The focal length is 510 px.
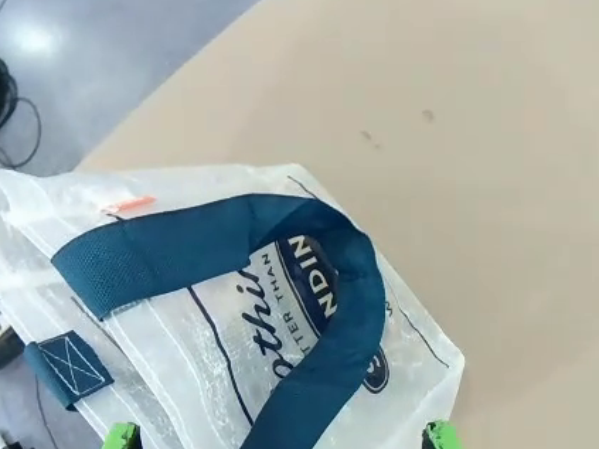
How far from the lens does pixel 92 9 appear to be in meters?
1.455

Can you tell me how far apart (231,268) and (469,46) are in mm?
320

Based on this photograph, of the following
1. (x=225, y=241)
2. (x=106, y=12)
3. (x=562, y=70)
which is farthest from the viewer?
(x=106, y=12)

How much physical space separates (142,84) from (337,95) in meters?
1.125

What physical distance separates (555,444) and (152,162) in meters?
0.495

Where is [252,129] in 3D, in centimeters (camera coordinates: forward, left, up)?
(48.6, 4.4, 9.1)

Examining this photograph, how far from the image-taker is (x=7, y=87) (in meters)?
1.521

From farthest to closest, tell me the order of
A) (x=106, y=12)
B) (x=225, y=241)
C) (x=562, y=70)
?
(x=106, y=12), (x=562, y=70), (x=225, y=241)

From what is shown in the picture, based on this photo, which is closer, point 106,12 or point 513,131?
point 513,131

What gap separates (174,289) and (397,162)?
0.287 metres

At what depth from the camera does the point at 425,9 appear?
0.442 metres

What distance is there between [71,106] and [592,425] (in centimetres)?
157.4

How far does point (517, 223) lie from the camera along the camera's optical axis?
0.430 metres

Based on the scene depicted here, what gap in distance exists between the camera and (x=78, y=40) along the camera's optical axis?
1472 millimetres

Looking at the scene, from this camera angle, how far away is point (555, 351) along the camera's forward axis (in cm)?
42.3

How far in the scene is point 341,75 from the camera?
0.464 metres

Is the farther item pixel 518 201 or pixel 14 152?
pixel 14 152

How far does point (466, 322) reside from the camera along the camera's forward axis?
0.444 m

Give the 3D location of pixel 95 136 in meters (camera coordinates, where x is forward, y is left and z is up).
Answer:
(1.473, 0.619, 0.277)

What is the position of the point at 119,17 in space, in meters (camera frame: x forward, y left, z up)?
(1.436, 0.548, 0.647)

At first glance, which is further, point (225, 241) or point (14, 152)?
point (14, 152)

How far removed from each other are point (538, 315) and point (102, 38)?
4.840 ft

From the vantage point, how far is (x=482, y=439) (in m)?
0.441
